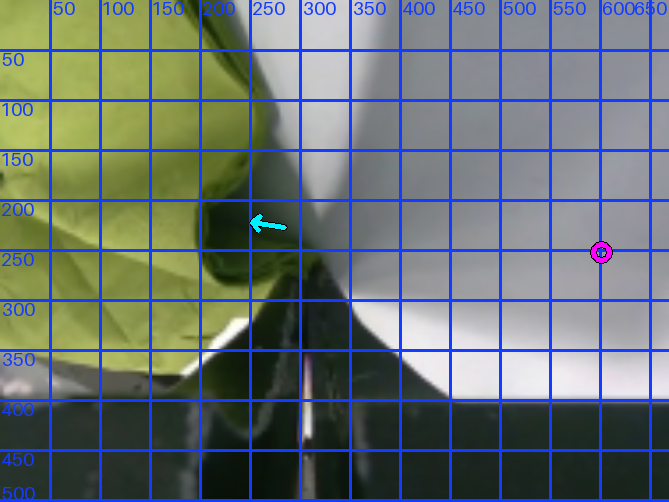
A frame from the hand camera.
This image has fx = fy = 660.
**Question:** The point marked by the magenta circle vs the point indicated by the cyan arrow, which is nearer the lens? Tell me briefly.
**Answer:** Should be the point marked by the magenta circle.

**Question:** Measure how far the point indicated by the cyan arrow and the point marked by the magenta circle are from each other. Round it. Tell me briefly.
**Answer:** approx 3 in

